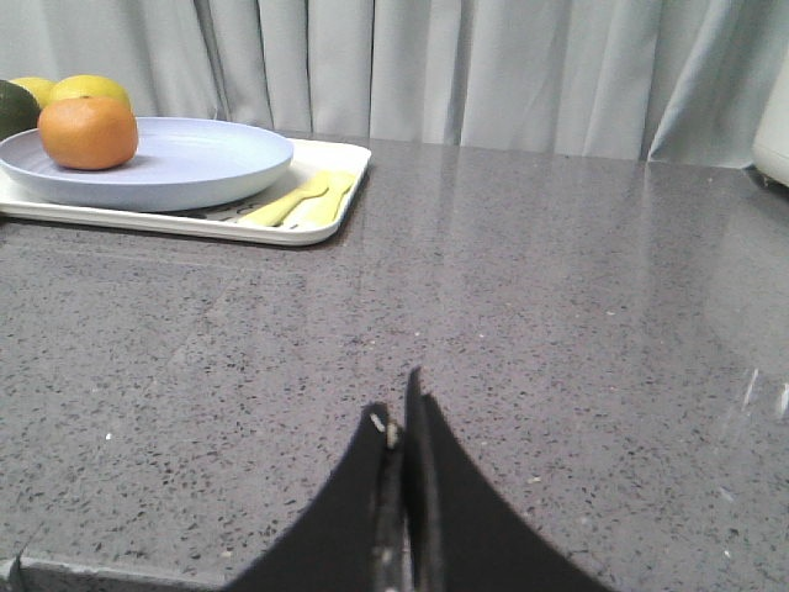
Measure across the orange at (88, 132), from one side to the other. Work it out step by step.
Real span ≈ 5.8 cm
Edges: (88, 96), (88, 169)
Span in the image = 169 - 96 = 73 px
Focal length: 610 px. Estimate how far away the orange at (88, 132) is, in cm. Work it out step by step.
Distance from the camera = focal length · real span / span in the image = 610 · 5.8 / 73 = 48.5 cm
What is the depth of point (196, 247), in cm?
40.8
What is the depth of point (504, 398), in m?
0.277
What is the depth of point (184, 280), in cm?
36.1
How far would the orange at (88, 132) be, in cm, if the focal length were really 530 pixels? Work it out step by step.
Distance from the camera = focal length · real span / span in the image = 530 · 5.8 / 73 = 42.1 cm
